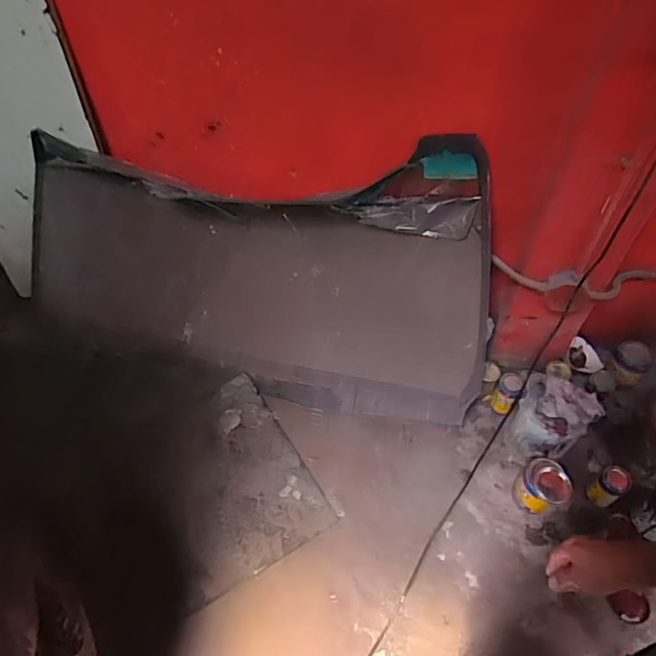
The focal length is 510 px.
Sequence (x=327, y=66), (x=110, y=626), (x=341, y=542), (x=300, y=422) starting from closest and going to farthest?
(x=327, y=66)
(x=110, y=626)
(x=341, y=542)
(x=300, y=422)

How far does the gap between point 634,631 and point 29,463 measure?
153.7 cm

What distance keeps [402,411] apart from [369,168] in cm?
71.7

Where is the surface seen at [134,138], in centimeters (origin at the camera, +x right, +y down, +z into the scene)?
(-52.6, -51.6, 137.7)

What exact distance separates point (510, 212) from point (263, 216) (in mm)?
658

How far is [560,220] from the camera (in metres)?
1.32

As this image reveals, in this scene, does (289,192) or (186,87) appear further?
(289,192)

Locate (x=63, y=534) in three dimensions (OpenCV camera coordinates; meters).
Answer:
(-0.650, 0.507, 1.246)

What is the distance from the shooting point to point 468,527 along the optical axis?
4.416 feet

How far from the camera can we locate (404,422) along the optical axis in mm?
1494

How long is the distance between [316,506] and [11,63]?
1.30 m

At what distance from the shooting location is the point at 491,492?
55.79 inches

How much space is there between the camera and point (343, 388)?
1.53 metres

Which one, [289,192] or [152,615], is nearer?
[152,615]

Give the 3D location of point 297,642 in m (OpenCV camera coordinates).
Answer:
(-0.072, 0.746, 1.198)

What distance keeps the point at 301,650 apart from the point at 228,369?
783mm

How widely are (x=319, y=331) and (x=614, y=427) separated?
2.977 feet

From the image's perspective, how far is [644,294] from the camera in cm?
149.4

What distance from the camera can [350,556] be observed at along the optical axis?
1.30m

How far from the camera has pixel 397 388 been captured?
4.902ft

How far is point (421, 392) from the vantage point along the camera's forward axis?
147.8 cm

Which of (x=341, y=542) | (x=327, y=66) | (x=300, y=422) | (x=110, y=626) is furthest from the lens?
(x=300, y=422)
